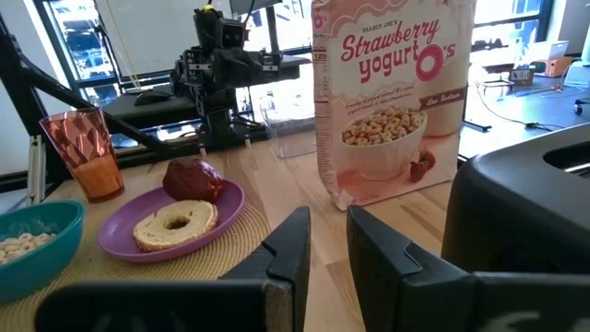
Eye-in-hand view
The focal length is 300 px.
Which is closer to where the photo was taken from, the point at column 13, row 67 or the point at column 70, row 37?
a. the point at column 70, row 37 b. the point at column 13, row 67
Answer: b.
Determine whether the point at column 525, row 76 is positioned farther from the camera than the point at column 127, row 266.
a. Yes b. No
Answer: a.
I'm trying to tell which is farther from the camera, the point at column 174, row 100 or the point at column 7, row 288.
a. the point at column 174, row 100 b. the point at column 7, row 288
Answer: a.
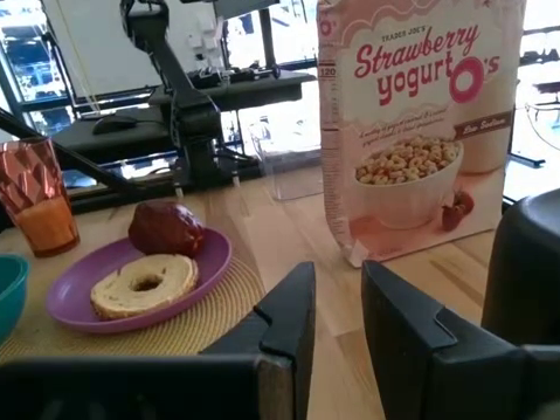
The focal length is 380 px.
Which is closer to where the photo was taken from, the point at column 8, row 191 or the point at column 522, row 267?
a. the point at column 8, row 191 b. the point at column 522, row 267
Answer: b.
Determine whether the point at column 116, row 332 is positioned farther from the camera than the point at column 299, row 166.
a. Yes b. No
Answer: b.
I'm trying to tell which is farther from the camera, the point at column 399, row 390 or the point at column 420, row 94.
a. the point at column 399, row 390 b. the point at column 420, row 94
Answer: b.
